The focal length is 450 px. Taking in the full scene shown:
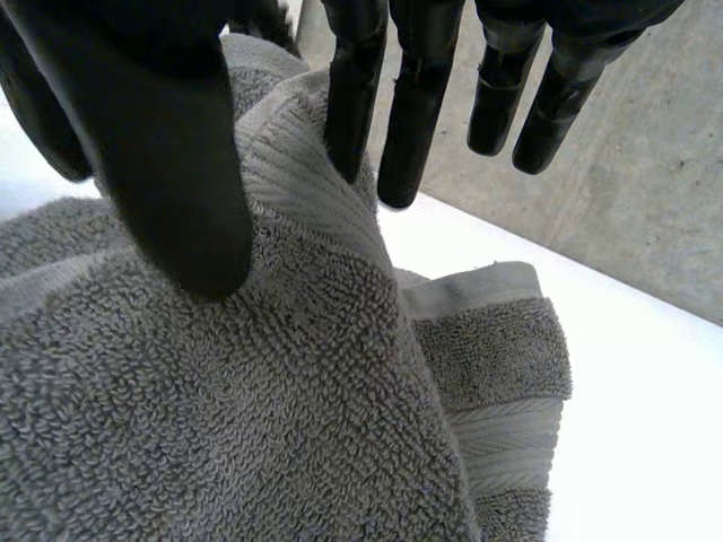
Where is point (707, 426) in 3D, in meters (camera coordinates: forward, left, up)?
(0.316, -0.251, -0.114)

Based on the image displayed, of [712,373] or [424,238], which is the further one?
[424,238]

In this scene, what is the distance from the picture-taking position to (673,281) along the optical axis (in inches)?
20.79

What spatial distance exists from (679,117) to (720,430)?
358mm

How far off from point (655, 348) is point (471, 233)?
25.3 cm

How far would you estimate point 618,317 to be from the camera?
45.0 centimetres

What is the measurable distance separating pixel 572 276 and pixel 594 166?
15.0cm

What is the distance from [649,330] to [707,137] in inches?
9.21

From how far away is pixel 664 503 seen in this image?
242 millimetres

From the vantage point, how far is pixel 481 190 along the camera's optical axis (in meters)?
0.66

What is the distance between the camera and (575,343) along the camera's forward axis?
37.3cm

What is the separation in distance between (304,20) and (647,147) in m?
0.63

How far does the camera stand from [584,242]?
0.58 metres

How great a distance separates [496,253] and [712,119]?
0.886 feet

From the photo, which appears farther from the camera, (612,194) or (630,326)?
(612,194)

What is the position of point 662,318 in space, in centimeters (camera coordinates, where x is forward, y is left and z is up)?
(47.6, -33.0, -5.6)

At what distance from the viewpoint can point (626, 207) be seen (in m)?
0.55

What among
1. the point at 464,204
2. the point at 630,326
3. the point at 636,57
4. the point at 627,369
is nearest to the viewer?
the point at 627,369

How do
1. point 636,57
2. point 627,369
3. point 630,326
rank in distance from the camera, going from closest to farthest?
1. point 627,369
2. point 630,326
3. point 636,57

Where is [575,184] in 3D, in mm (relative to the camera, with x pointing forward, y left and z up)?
(581, -286, 109)

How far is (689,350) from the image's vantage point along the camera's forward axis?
42.2 centimetres

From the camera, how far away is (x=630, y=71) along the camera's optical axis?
524 millimetres

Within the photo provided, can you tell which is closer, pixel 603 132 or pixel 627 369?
pixel 627 369
